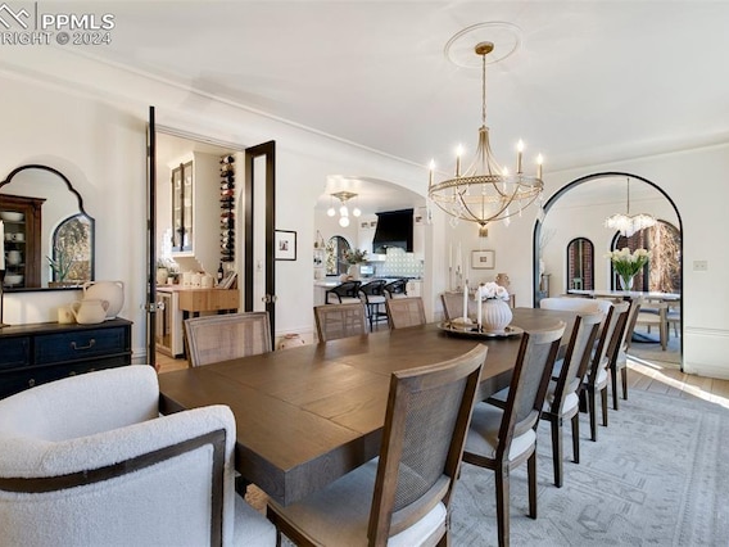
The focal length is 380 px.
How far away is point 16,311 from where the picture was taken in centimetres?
247

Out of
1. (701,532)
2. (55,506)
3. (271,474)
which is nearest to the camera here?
(55,506)

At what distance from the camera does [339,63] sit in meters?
2.72

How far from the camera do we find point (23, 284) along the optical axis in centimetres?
251

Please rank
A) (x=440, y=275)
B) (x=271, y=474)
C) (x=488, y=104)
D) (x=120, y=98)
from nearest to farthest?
(x=271, y=474) → (x=120, y=98) → (x=488, y=104) → (x=440, y=275)

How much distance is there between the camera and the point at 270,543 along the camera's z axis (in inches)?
43.6

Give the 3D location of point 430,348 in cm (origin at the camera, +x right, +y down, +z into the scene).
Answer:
(39, 44, 222)

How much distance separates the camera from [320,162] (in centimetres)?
440

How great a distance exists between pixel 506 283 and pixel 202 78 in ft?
15.4

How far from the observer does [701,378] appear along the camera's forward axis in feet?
14.0

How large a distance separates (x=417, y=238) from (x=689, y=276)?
230 inches

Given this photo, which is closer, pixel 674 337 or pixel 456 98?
pixel 456 98

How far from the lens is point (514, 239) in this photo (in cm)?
578

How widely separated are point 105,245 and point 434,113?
302 centimetres

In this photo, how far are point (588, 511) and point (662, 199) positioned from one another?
7977mm

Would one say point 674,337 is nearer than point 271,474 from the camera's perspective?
No

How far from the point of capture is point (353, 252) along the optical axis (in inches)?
421

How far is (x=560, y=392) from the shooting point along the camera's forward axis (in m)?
2.04

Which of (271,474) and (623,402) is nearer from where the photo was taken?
(271,474)

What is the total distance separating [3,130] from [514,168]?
5596mm

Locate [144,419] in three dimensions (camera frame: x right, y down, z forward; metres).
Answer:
(-0.73, 0.49, 1.26)

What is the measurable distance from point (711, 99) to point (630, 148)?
121cm

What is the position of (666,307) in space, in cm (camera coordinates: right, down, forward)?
(439, 49, 550)
